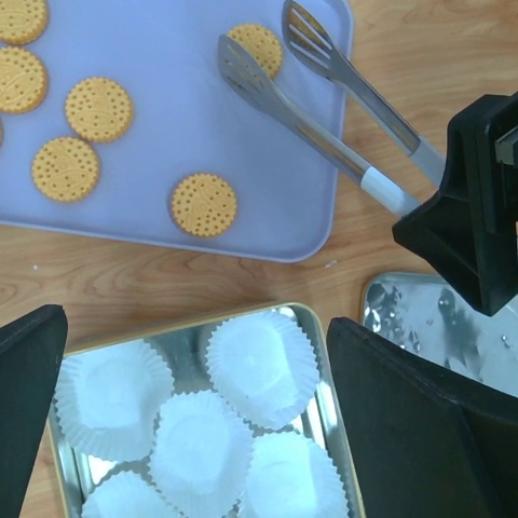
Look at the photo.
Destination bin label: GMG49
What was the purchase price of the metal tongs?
The price of the tongs cannot be determined from the photo.
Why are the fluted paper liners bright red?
They are white, not red.
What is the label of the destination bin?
The destination bin is labelled GMG49.
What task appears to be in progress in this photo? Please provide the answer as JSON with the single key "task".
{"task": "transferring round biscuits into paper liners using tongs"}
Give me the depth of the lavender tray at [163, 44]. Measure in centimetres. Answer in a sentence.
Its depth is about 35.4 cm.
